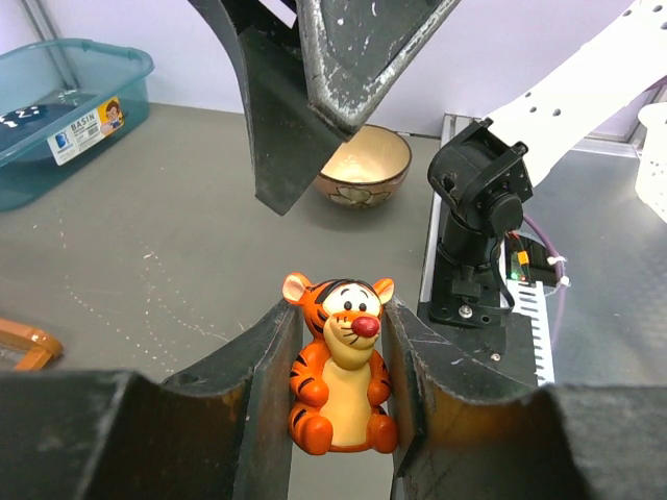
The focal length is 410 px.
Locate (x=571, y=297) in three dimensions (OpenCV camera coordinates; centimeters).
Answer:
(24.9, 5.0, 43.2)

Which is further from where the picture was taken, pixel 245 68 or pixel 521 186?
pixel 521 186

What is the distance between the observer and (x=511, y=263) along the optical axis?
0.46m

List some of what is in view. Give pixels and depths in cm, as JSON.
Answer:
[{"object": "tan bowl", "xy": [365, 167], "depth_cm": 53.7}]

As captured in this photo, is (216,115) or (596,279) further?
(216,115)

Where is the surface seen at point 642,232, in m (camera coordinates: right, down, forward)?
(0.378, -0.022, 0.501)

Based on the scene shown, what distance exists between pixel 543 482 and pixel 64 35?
0.96 meters

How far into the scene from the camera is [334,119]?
0.10 metres

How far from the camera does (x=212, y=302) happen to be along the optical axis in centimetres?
42.6

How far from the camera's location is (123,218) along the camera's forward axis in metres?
0.51

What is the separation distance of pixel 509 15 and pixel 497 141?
12.96 inches

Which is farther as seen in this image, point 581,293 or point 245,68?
point 581,293

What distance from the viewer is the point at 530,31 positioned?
0.57 metres

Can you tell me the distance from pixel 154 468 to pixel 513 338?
16.25 inches

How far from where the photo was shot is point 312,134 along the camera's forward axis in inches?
6.35

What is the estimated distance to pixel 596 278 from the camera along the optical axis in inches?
17.70

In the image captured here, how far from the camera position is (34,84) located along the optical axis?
0.69 m

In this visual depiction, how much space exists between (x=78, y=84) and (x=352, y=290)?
866 mm
